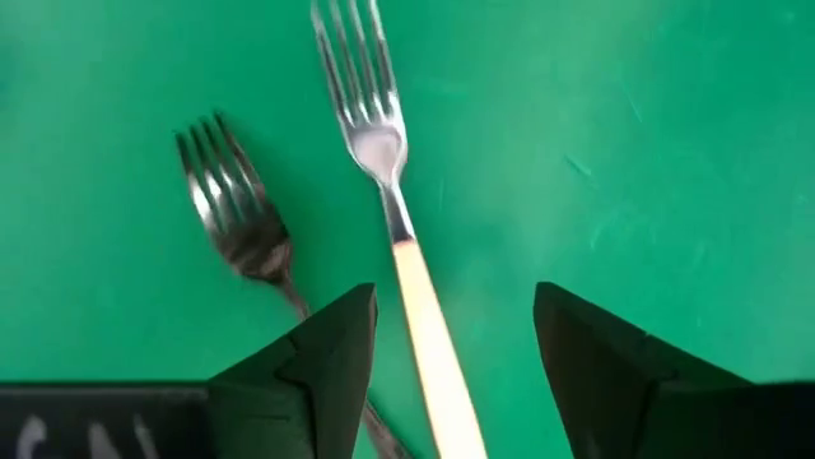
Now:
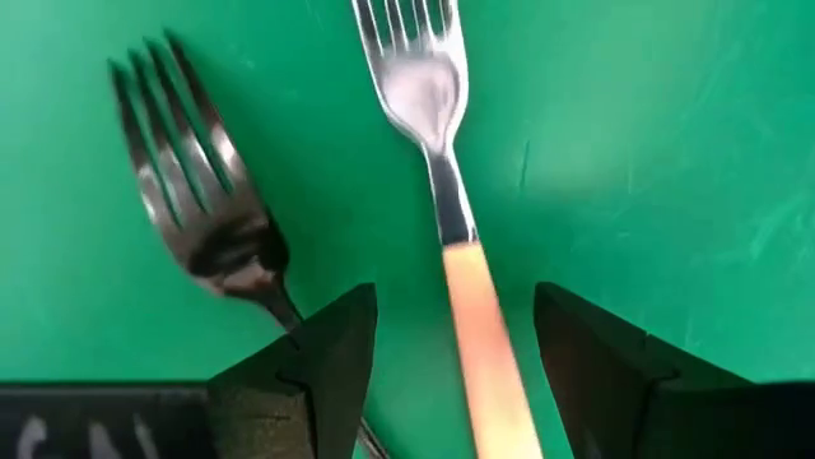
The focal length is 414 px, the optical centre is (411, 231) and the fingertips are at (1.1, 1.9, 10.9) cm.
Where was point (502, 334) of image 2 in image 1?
[439, 317]
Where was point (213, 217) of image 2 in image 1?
[245, 226]
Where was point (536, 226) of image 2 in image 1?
[454, 231]
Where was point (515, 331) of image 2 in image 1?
[448, 314]
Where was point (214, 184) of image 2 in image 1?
[247, 206]
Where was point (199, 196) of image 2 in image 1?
[237, 213]
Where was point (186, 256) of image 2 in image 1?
[227, 254]
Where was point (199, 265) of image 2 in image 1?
[235, 260]
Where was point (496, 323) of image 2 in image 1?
[434, 307]
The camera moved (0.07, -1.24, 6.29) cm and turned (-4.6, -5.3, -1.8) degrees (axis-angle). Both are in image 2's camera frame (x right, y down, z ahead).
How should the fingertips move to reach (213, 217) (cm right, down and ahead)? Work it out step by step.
Match in image 1: (245, 226)
Lens distortion: small
Without the rotation = (245, 226) rotated by (4.6, 5.3, 1.8) degrees = (288, 189)
Parallax in x = 288 - 213 = 75 px
Pixels from centre = 288 - 411 = -123 px
Depth = (focal length * move right - pixels from centre * move ahead) / parallax = (414 * 0.07 - (-123) * 6.29) / 75 = (28.98 - (-773.67)) / 75 = 802.65 / 75 = 10.7 cm
Right of the camera = (x - centre x) * depth / focal length = (213 - 411) * 10.7 / 414 = -5.1 cm
Down from the camera = (y - centre y) * depth / focal length = (217 - 231) * 10.7 / 414 = -0.4 cm
From the fingertips = (right, down, depth) - fingertips = (-5.1, -0.4, 10.7) - (1.1, 1.9, 10.9) = (-6.2, -2.3, -0.2) cm
Would the fingertips close on that exact spot? no
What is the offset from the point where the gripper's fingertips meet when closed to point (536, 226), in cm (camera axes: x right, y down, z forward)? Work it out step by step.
Match in image 1: (454, 231)
Lens distortion: small
Without the rotation = (454, 231) rotated by (4.6, 5.3, 1.8) degrees = (494, 199)
Parallax in x = 494 - 536 = -42 px
Pixels from centre = 494 - 411 = 83 px
Depth = (focal length * move right - pixels from centre * move ahead) / parallax = (414 * 0.07 - 83 * 6.29) / (-42) = (28.98 - 522.07) / (-42) = -493.09 / (-42) = 11.7 cm
Right of the camera = (x - centre x) * depth / focal length = (536 - 411) * 11.7 / 414 = 3.5 cm
Down from the camera = (y - centre y) * depth / focal length = (226 - 231) * 11.7 / 414 = -0.1 cm
From the fingertips = (right, down, depth) - fingertips = (3.5, -0.1, 11.7) - (1.1, 1.9, 10.9) = (2.4, -2.0, 0.8) cm
Would the fingertips close on that exact spot? maybe
